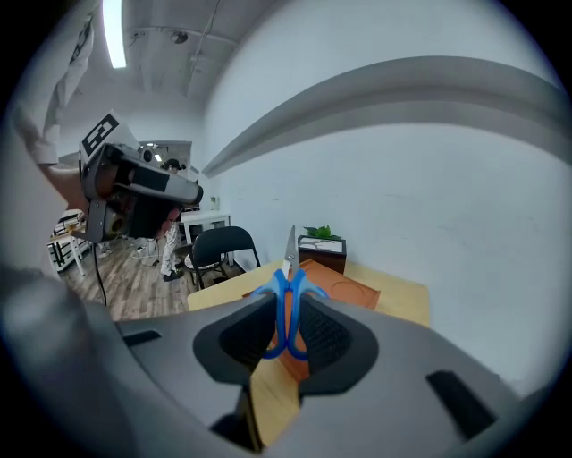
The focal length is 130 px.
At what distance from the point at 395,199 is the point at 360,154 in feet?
0.77

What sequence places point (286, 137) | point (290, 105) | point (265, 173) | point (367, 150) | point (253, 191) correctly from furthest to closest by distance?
point (253, 191) > point (265, 173) > point (286, 137) > point (290, 105) > point (367, 150)

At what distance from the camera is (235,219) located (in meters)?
1.62

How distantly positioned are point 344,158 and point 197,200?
0.61 meters

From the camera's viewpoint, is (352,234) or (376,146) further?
(352,234)

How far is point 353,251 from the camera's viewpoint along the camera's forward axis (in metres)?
0.59

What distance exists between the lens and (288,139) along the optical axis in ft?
2.50

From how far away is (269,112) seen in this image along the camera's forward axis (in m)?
0.61

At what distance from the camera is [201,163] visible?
2.32 metres

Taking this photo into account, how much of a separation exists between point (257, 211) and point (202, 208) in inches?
84.81

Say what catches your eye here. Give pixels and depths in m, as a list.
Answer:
- orange wooden container (336, 291): 0.321 m

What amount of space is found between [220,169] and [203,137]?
4.211 ft

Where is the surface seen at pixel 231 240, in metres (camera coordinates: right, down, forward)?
(-0.424, 0.094, 0.958)

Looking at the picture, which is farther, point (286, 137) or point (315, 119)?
point (286, 137)

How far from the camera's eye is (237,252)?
1818mm

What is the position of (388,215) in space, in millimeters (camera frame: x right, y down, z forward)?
(389, -48, 453)

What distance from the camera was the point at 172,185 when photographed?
115 mm

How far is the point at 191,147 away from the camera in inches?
85.19
